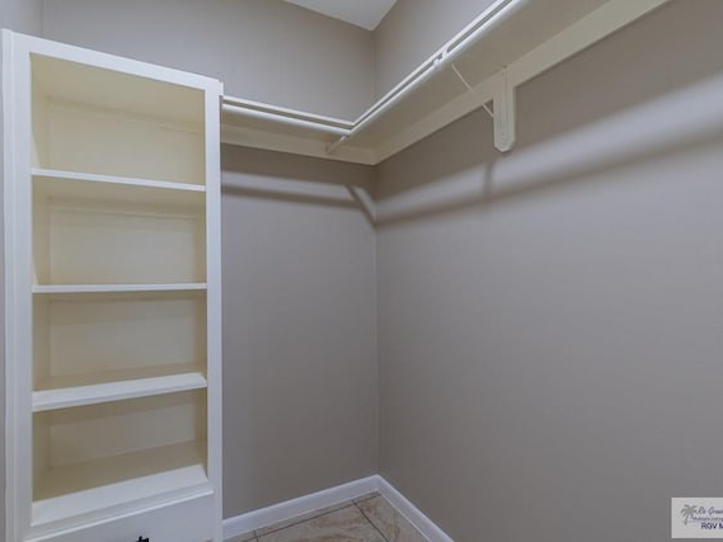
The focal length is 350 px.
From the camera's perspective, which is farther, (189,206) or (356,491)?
(356,491)

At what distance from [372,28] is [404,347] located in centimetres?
188

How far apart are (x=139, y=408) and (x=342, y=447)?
3.58 feet

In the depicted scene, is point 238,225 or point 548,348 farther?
point 238,225

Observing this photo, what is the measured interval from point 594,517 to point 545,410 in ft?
1.02

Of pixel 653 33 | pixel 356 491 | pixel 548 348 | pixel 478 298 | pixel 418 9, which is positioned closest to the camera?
pixel 653 33

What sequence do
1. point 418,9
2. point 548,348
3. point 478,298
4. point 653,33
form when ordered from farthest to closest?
point 418,9 → point 478,298 → point 548,348 → point 653,33

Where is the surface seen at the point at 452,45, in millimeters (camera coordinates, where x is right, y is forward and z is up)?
(303, 1149, 751)

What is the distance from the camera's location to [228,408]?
1701 mm

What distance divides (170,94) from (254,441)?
5.31ft

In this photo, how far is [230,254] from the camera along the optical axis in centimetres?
172

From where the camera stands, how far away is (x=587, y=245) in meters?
1.07

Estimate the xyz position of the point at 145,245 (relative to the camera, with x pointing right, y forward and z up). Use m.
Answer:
(-0.93, 1.48, 0.11)

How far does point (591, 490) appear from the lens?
3.50 feet

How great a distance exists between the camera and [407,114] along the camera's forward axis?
1657 mm

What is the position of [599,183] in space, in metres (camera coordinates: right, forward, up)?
(0.71, 1.04, 0.26)

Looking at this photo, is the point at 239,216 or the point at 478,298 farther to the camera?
the point at 239,216

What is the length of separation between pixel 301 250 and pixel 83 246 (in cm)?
94

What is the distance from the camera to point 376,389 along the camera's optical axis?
6.95ft

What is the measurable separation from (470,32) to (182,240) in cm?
139

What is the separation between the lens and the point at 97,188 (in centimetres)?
123

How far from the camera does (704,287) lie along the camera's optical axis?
84 centimetres

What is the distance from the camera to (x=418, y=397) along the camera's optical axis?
179cm
